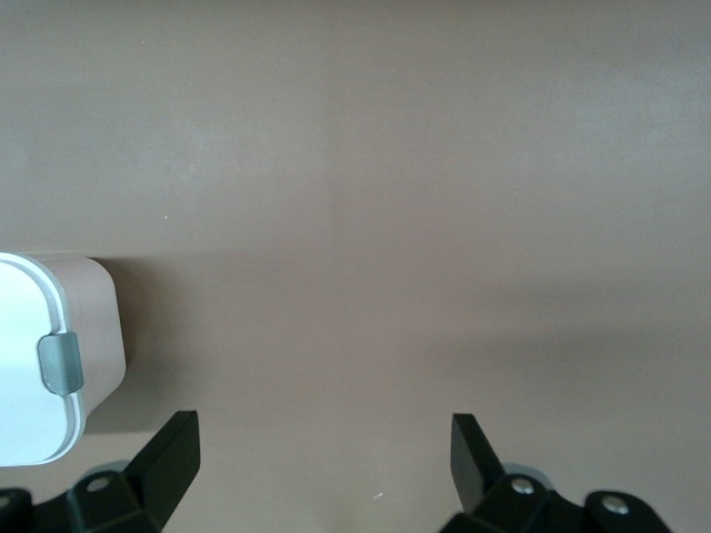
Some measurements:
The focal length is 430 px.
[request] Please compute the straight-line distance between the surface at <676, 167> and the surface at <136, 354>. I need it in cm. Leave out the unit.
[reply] 75.4
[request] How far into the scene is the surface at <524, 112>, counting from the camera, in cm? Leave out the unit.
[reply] 52.9
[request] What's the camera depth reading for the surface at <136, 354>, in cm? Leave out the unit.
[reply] 60.0
